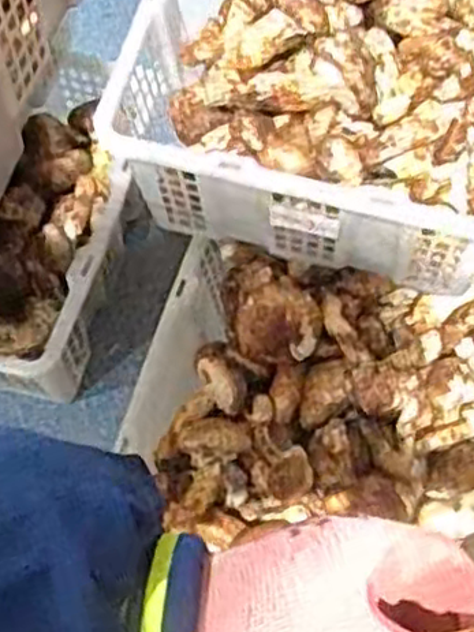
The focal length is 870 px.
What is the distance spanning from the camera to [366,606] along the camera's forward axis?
1.009ft

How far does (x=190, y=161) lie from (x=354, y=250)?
169 mm

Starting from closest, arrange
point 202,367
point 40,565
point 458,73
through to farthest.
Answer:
point 40,565 → point 458,73 → point 202,367

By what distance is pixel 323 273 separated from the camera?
82.3cm

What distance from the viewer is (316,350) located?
0.814m

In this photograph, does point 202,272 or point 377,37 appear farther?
point 202,272

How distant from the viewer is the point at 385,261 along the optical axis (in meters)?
0.743

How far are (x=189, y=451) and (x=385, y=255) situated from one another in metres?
0.234

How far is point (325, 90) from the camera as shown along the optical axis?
28.09 inches

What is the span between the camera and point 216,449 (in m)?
0.731

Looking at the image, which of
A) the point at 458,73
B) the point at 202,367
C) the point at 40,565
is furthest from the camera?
the point at 202,367

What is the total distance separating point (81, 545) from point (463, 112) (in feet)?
1.903

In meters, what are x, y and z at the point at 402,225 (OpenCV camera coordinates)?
(0.128, -0.070, 0.671)

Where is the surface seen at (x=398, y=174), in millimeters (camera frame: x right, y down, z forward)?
(136, -119, 732)

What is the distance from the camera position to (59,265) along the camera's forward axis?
32.94 inches

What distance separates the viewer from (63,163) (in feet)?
2.862

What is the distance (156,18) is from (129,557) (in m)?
0.558

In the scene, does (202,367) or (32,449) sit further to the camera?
(202,367)

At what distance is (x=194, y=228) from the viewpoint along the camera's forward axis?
0.799 metres

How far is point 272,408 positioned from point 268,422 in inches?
0.55

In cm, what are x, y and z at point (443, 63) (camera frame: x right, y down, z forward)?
(16.9, -20.7, 71.2)

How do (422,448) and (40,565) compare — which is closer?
(40,565)

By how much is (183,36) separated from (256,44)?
0.083 m
